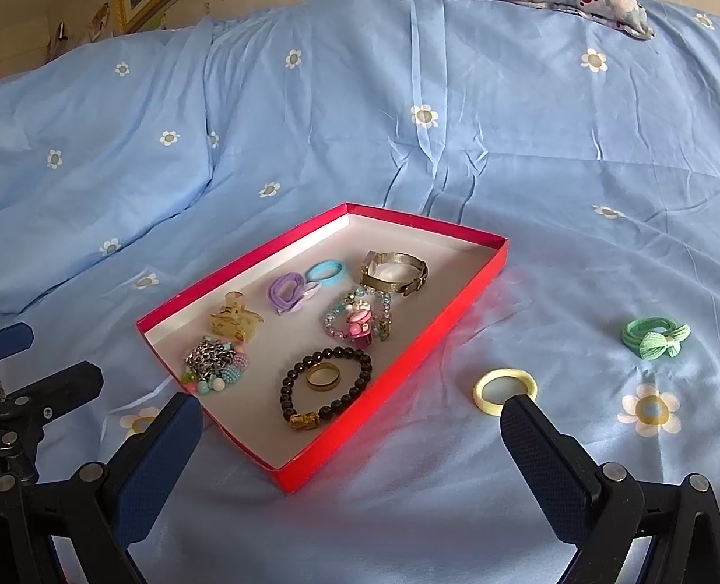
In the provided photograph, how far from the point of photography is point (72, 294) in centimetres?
46.3

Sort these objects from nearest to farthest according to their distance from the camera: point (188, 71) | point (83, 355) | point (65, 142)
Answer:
point (83, 355), point (65, 142), point (188, 71)

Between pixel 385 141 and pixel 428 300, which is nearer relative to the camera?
pixel 428 300

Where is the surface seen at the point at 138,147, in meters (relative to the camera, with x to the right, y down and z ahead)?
(-0.526, -0.348, 0.687)

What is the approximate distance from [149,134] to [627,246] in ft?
3.132

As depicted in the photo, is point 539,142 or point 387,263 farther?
point 539,142

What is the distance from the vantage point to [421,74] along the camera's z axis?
52.7 cm

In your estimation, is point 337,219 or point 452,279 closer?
point 452,279

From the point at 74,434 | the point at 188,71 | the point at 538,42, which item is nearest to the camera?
the point at 74,434

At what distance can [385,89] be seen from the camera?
54.6 centimetres

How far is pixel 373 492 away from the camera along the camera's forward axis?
155 mm

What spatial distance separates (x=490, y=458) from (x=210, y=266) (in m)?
0.413

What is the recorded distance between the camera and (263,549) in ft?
0.424

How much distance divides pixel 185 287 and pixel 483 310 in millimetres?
354

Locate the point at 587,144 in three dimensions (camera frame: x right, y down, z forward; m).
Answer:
(0.345, -0.221, 0.428)

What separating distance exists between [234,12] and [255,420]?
4.073ft

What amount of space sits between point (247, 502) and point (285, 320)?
16.5cm

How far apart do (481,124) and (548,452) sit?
551 millimetres

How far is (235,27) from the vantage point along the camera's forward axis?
30.18 inches

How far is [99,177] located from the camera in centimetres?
61.0

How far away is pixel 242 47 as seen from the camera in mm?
691

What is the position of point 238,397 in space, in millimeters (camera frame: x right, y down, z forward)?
(-83, 72, 227)

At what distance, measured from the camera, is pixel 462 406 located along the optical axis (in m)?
0.192
